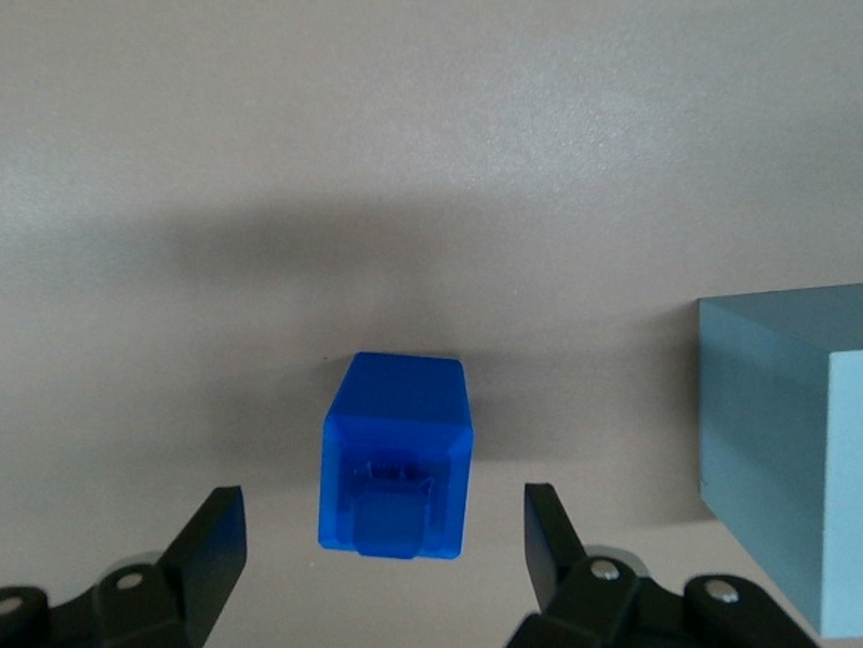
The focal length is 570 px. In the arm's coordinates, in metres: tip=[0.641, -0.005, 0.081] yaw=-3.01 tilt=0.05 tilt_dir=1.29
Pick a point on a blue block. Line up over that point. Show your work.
Blue block: pixel (398, 472)
Going straight down, the gripper lands at: (392, 469)
Offset right in the picture ≈ 0.002 m
Offset up in the picture ≈ -0.003 m
Picture right, in the arm's axes = (cos(yaw), sin(yaw)) = (cos(-3.01), sin(-3.01)) = (-0.991, -0.131)
Picture up, in the arm's axes = (-sin(yaw), cos(yaw)) = (0.131, -0.991)
Move = offset right · picture right + offset up · picture up = 0.002 · (-0.991, -0.131) + (-0.003) · (0.131, -0.991) = (-0.002, 0.003) m
New position = tip + move = (0.641, -0.005) + (-0.002, 0.003) = (0.639, -0.002) m
Distance to move = √((-0.002)² + 0.003²) = 0.004 m
Lined up already (within 0.02 m)? 0.004 < 0.02, so yes
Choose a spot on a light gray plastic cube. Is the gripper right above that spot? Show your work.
Light gray plastic cube: pixel (805, 447)
Going straight down, the gripper lands at: (392, 469)
Offset right in the picture ≈ 0.123 m
Offset up in the picture ≈ 0.002 m
Picture right, in the arm's axes = (cos(yaw), sin(yaw)) = (cos(-3.01), sin(-3.01)) = (-0.991, -0.131)
Picture up, in the arm's axes = (-sin(yaw), cos(yaw)) = (0.131, -0.991)
Move = offset right · picture right + offset up · picture up = 0.123 · (-0.991, -0.131) + 0.002 · (0.131, -0.991) = (-0.122, -0.018) m
New position = tip + move = (0.641, -0.005) + (-0.122, -0.018) = (0.519, -0.023) m
Distance to move = √((-0.122)² + (-0.018)²) = 0.123 m
Lined up (within 0.02 m)? 0.123 ≥ 0.02, so no
